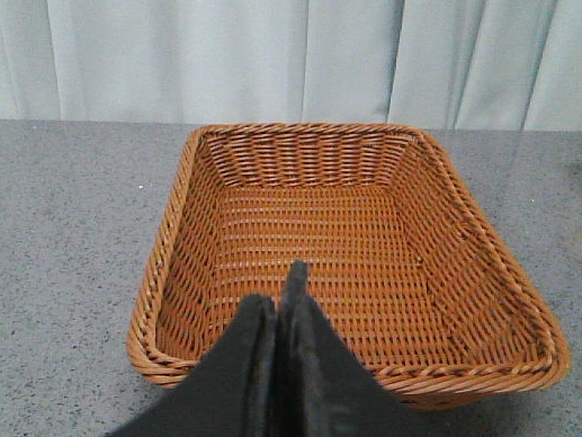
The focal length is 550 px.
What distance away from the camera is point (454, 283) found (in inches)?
16.16

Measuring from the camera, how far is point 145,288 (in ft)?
1.10

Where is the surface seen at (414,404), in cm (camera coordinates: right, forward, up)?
(7.3, 33.1, -11.0)

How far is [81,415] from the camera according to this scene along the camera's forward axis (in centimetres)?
33.5

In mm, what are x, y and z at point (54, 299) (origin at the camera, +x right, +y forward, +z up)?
(-181, 424, -62)

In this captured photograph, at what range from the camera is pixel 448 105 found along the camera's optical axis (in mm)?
733

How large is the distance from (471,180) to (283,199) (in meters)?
0.23

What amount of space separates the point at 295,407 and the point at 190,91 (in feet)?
2.20

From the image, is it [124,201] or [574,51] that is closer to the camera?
[124,201]

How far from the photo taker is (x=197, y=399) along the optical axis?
0.07 meters

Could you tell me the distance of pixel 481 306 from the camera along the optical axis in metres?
0.38

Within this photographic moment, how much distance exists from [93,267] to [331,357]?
0.41 metres

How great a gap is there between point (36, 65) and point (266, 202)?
365 mm

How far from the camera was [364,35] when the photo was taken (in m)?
0.68

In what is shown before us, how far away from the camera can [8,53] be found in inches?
26.55

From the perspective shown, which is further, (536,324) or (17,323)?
(17,323)

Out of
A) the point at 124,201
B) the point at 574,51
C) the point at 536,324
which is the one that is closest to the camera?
the point at 536,324
